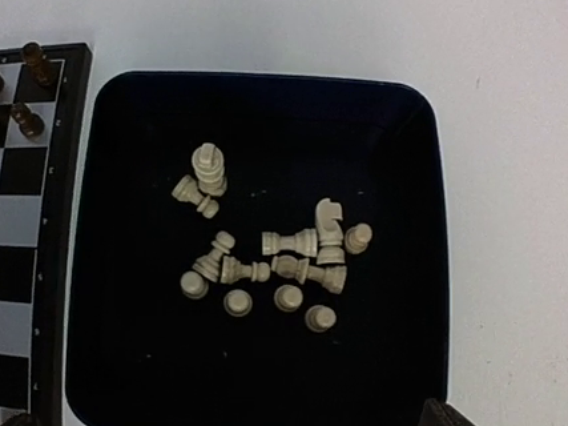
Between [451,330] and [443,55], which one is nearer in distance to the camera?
[451,330]

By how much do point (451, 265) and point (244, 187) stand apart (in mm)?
141

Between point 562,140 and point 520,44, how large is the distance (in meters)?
0.087

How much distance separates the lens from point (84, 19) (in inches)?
11.63

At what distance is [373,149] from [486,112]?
0.102 metres

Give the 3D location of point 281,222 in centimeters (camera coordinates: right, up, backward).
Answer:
(-0.2, -0.6, -27.2)

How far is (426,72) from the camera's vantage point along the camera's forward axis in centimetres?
31.4

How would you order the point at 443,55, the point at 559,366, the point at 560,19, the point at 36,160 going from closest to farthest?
the point at 36,160 < the point at 559,366 < the point at 443,55 < the point at 560,19

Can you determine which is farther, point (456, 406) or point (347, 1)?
point (347, 1)

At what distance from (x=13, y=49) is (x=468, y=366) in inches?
14.67

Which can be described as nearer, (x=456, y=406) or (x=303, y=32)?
(x=456, y=406)

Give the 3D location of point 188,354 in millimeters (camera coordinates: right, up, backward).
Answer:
(-53, -81, -247)

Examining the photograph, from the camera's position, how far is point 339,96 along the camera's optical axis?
24.7 centimetres

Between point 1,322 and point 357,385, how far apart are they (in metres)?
0.211

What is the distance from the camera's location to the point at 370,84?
238 millimetres

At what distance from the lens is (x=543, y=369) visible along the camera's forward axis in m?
0.269

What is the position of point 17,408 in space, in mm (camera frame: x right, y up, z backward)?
(-149, -113, -214)

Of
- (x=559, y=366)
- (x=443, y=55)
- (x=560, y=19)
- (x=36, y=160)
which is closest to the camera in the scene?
(x=36, y=160)

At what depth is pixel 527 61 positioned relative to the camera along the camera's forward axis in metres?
0.331

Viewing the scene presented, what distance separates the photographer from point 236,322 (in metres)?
0.255

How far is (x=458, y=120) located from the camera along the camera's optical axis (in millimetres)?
307

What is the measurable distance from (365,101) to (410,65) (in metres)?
0.088

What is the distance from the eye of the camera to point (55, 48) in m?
0.271
